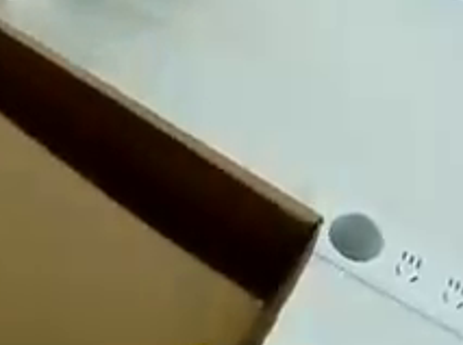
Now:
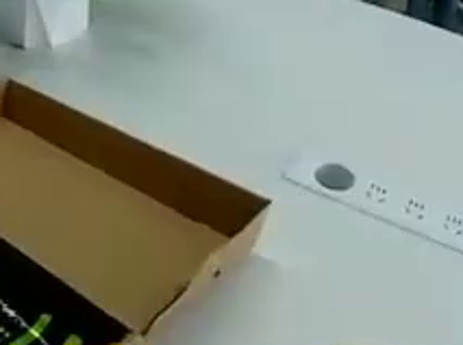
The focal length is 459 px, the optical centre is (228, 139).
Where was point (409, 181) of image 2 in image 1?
[453, 247]
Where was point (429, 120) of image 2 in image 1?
out of view
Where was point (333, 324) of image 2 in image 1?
out of view
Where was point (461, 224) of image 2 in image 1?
out of view
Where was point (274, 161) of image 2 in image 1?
hidden
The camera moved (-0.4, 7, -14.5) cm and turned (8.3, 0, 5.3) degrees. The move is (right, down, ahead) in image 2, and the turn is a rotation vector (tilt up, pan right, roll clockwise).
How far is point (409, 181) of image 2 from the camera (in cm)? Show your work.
Same point in image 1: (453, 247)
Lens distortion: too large to triangulate
Depth ≈ 45.3 cm
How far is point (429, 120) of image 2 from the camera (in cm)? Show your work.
Same point in image 1: out of view, so can't triangulate
Depth ≈ 55.5 cm
